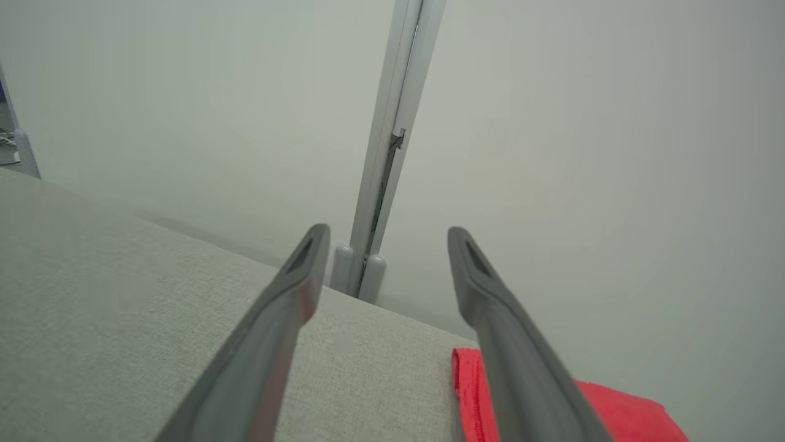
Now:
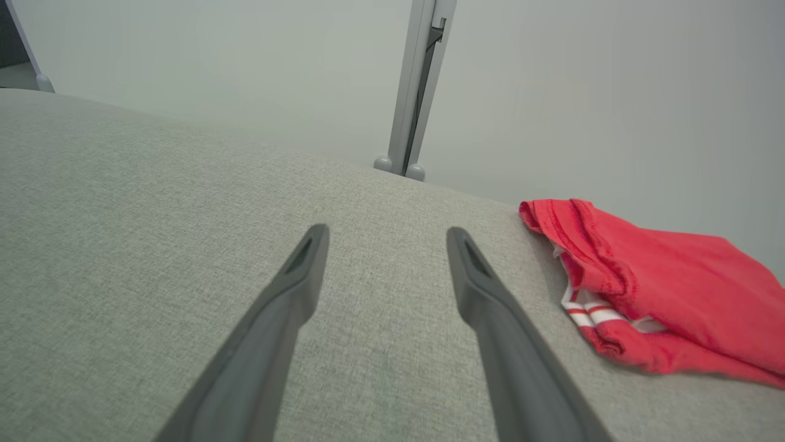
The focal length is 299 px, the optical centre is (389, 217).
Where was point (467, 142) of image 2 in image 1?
[426, 239]
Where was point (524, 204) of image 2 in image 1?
[454, 351]
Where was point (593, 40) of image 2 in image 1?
[545, 161]
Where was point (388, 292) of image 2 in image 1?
out of view
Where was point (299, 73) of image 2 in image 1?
[265, 160]
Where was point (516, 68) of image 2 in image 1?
[472, 178]
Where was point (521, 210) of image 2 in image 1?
[453, 358]
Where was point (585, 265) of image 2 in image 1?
out of view
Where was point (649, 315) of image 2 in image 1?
out of view
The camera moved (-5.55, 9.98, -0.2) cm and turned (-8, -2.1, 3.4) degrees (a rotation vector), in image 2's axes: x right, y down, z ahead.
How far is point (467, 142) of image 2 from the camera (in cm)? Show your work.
Match in image 1: (426, 239)
Lens distortion: small
Without the rotation = (426, 239) rotated by (8, 2.1, -3.4) degrees = (437, 195)
Parallax in y = 195 - 142 = 53 px
Pixels from centre = 195 - 217 = -22 px
Depth = (focal length · move down - pixels from centre · move ahead) / parallax = (299 · 9.98 - (-22) · (-0.2)) / 53 = (2984.02 - 4.4) / 53 = 2979.62 / 53 = 56.2 cm
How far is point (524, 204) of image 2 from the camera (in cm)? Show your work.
Match in image 1: (454, 351)
Lens distortion: small
Without the rotation = (454, 351) rotated by (8, 2.1, -3.4) degrees = (468, 300)
Parallax in y = 300 - 204 = 96 px
Pixels from centre = 300 - 217 = 83 px
Depth = (focal length · move down - pixels from centre · move ahead) / parallax = (299 · 9.98 - 83 · (-0.2)) / 96 = (2984.02 - (-16.6)) / 96 = 3000.62 / 96 = 31.3 cm
